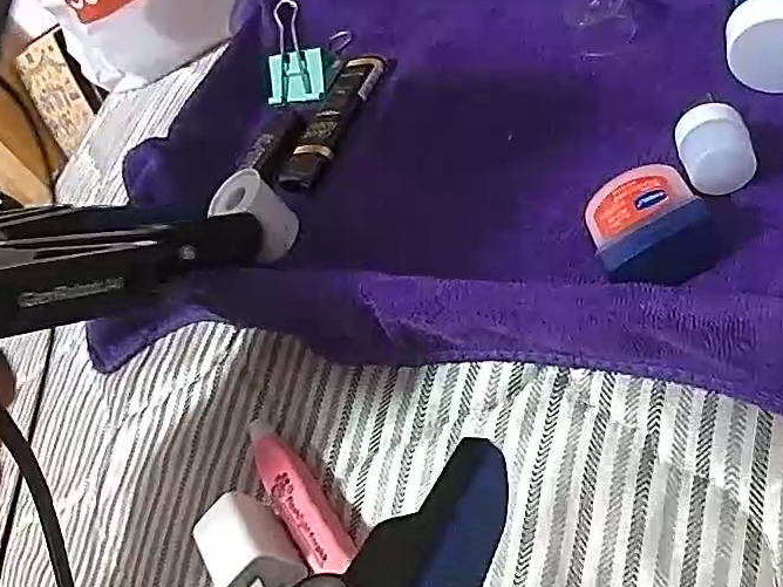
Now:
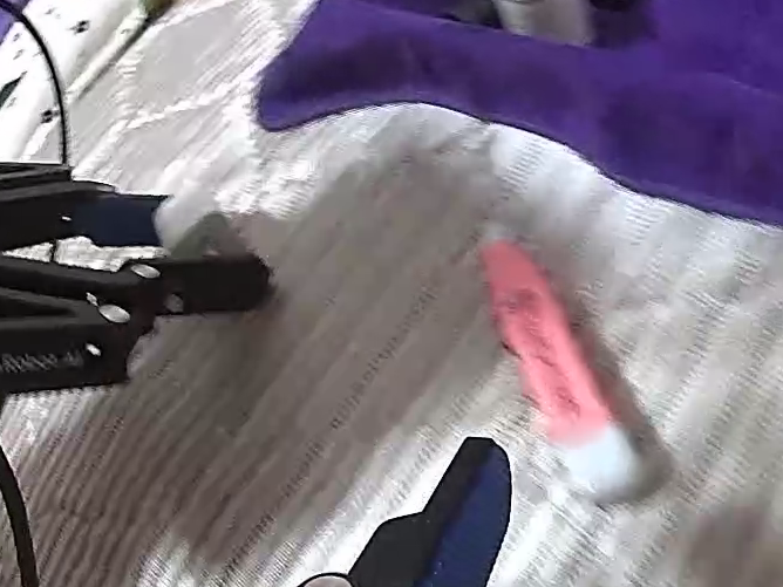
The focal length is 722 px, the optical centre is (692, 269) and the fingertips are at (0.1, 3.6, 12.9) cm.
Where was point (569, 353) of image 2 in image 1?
[320, 520]
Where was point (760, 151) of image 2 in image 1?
[396, 321]
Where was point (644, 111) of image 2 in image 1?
[312, 313]
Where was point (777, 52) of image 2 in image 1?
[437, 197]
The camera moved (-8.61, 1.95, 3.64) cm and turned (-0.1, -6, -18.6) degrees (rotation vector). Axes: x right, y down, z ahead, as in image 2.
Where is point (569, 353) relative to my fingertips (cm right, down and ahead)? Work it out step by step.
Match in image 1: (320, 520)
Lens distortion: too large to triangulate
Estimated depth ≈ 17.2 cm
Right of the camera = (x - centre x) * depth / focal length = (569 - 692) * 17.2 / 722 = -2.9 cm
Down from the camera = (y - centre y) * depth / focal length = (353 - 269) * 17.2 / 722 = 2.0 cm
From the fingertips = (right, down, depth) - fingertips = (-2.9, 2.0, 17.2) - (0.1, 3.6, 12.9) = (-3.0, -1.6, 4.3) cm
Between the fingers? no
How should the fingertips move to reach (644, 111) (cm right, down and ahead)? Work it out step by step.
Match in image 1: (312, 313)
Lens distortion: too large to triangulate
Estimated depth ≈ 19.0 cm
Right of the camera = (x - centre x) * depth / focal length = (644 - 692) * 19.0 / 722 = -1.3 cm
Down from the camera = (y - centre y) * depth / focal length = (111 - 269) * 19.0 / 722 = -4.2 cm
From the fingertips = (right, down, depth) - fingertips = (-1.3, -4.2, 19.0) - (0.1, 3.6, 12.9) = (-1.4, -7.8, 6.1) cm
Between the fingers? no
